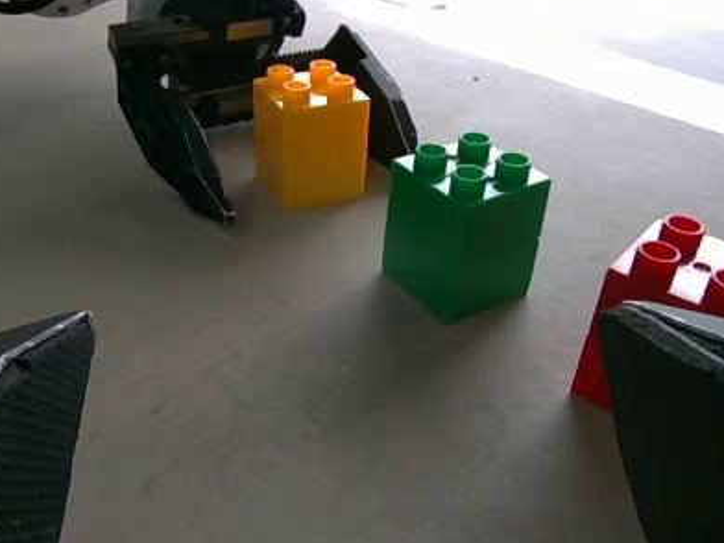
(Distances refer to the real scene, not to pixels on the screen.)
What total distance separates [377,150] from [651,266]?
140mm

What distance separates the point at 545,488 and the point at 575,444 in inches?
0.66

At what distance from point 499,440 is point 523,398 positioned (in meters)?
0.017

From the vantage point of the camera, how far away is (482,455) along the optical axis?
17.4 cm

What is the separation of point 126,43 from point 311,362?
137mm

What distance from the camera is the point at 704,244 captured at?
0.609 feet

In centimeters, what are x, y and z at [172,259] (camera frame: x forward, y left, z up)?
(22.8, 6.0, 0.4)

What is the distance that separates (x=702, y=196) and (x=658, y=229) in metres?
0.105

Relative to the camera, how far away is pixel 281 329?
20.5 cm

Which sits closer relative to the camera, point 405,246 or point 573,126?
point 405,246

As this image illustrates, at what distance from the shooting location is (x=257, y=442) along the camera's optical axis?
0.171m

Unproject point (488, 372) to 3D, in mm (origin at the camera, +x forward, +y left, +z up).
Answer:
(198, -33, -26)

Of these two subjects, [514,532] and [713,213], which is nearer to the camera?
[514,532]

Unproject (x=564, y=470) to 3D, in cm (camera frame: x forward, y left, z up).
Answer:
(17.2, -4.6, -4.5)

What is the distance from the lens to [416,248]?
211 millimetres

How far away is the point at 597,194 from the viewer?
0.274 metres

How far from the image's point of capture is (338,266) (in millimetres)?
231

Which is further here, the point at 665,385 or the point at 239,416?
the point at 239,416

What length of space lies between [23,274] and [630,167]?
0.741ft

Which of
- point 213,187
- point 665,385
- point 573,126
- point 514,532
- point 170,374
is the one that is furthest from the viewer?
point 573,126

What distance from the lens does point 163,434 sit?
0.557 ft

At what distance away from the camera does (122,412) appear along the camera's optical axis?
0.175 meters

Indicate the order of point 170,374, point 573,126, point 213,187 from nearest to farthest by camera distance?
point 170,374, point 213,187, point 573,126
